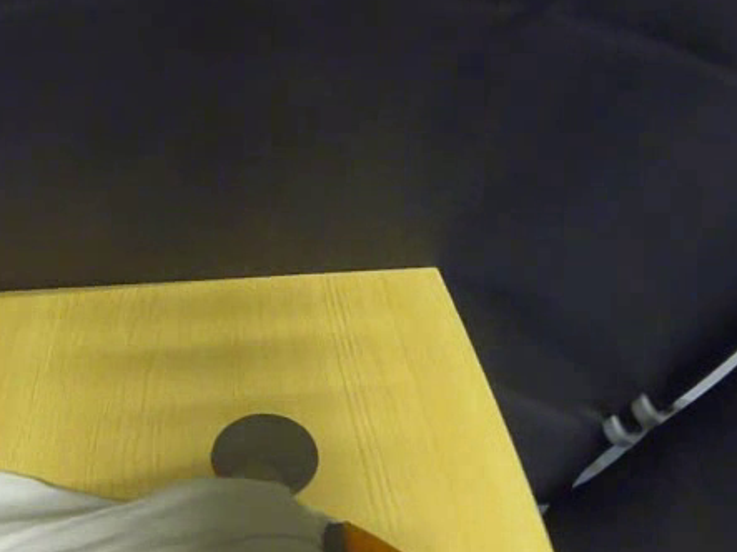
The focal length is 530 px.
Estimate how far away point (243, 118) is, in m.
0.213
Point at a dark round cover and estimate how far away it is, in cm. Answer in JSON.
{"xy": [263, 451], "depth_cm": 27.6}
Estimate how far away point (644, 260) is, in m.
0.312
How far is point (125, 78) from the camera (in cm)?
18.2
